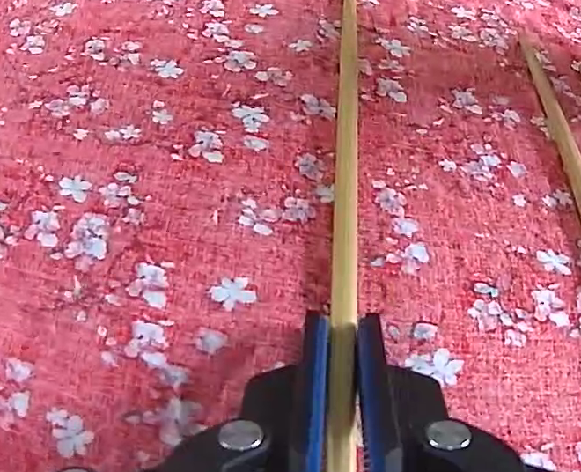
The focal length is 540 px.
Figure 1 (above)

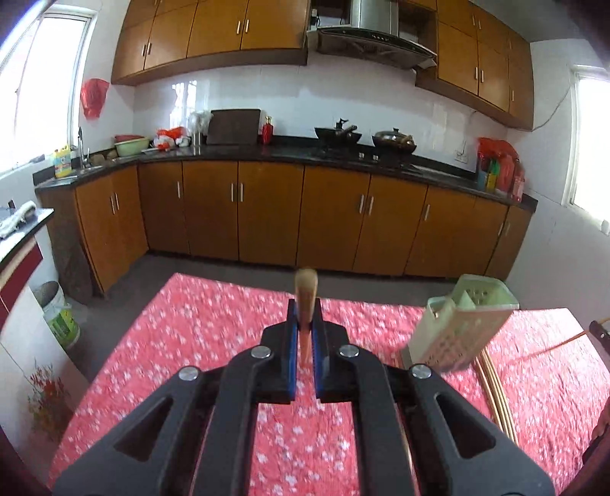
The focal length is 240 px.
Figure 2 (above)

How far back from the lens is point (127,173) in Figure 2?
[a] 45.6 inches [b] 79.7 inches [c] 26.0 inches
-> a
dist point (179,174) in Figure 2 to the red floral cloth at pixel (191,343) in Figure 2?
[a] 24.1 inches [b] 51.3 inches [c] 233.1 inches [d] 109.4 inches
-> b
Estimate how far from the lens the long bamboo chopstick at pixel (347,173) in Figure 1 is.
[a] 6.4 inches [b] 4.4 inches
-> a
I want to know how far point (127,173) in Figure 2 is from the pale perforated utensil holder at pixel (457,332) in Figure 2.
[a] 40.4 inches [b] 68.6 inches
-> b
